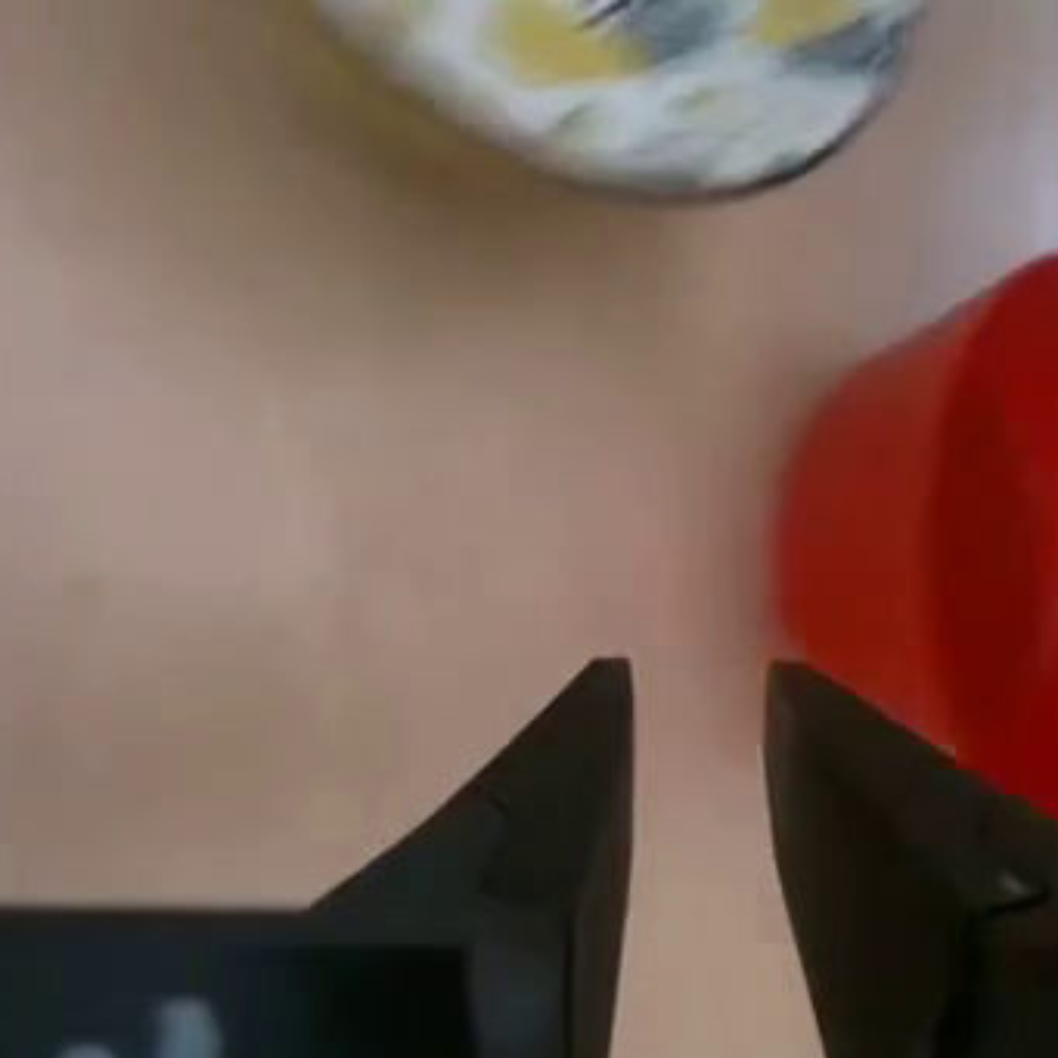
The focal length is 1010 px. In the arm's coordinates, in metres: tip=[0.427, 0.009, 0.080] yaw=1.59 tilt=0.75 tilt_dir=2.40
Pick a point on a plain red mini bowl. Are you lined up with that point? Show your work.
Plain red mini bowl: at (1013, 538)
Where the gripper would land if it went straight down: (432, 727)
Gap right in the picture ~ 0.147 m
Gap up in the picture ~ 0.046 m
Picture right, in the arm's axes = (cos(yaw), sin(yaw)) = (cos(1.59), sin(1.59)) = (-0.019, 1.000)
Picture up, in the arm's axes = (-sin(yaw), cos(yaw)) = (-1.000, -0.019)
Move = gap right * picture right + gap up * picture up = 0.147 * (-0.019, 1.000) + 0.046 * (-1.000, -0.019) = (-0.049, 0.146) m
New position = tip + move = (0.427, 0.009) + (-0.049, 0.146) = (0.378, 0.155) m
Distance to move = sqrt((-0.049)**2 + 0.146**2) = 0.154 m
Lined up (within 0.02 m)? 0.154 >= 0.02, so no
